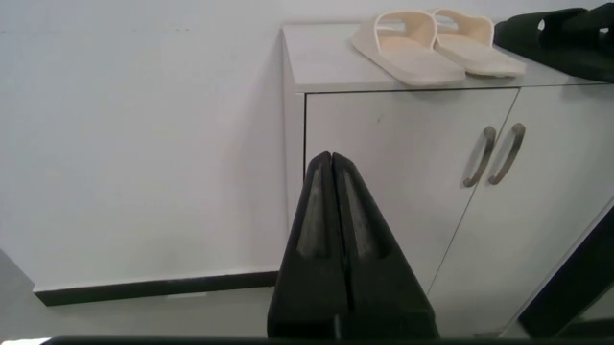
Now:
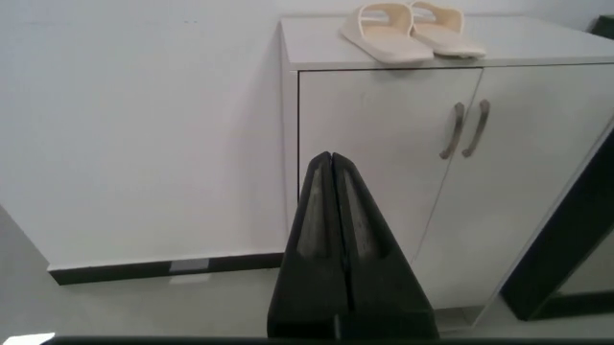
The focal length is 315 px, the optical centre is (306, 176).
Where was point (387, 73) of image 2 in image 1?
[408, 94]
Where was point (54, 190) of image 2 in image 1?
[37, 209]
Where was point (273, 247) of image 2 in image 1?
[272, 265]
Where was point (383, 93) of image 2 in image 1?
[403, 117]
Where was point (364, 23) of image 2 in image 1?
[379, 34]
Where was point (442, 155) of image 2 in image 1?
[467, 183]
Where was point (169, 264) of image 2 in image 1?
[163, 284]
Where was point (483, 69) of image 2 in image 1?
[519, 89]
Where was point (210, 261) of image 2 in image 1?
[206, 280]
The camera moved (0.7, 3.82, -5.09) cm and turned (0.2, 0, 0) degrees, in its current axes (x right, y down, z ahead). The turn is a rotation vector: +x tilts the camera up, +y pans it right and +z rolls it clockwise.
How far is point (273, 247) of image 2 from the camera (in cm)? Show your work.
Match in image 1: (272, 265)
Lens distortion: small
With the camera's turn undone = (272, 265) rotated by (-0.2, 0, 0) degrees = (272, 266)
Shift in y = 266 - 247 = 19 px
Pixels from centre = 266 - 176 = 90 px
Depth = (focal length * move down - pixels from centre * move ahead) / shift = (315 * 3.82 - 90 * (-5.09)) / 19 = (1203.3 - (-458.1)) / 19 = 1661.4 / 19 = 87.4 cm
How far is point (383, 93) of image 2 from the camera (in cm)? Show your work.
Match in image 1: (403, 117)
Lens distortion: small
With the camera's turn undone = (403, 117) rotated by (-0.2, 0, 0) degrees = (403, 118)
Shift in y = 118 - 93 = 25 px
Pixels from centre = 118 - 176 = -58 px
Depth = (focal length * move down - pixels from centre * move ahead) / shift = (315 * 3.82 - (-58) * (-5.09)) / 25 = (1203.3 - 295.22) / 25 = 908.08 / 25 = 36.3 cm
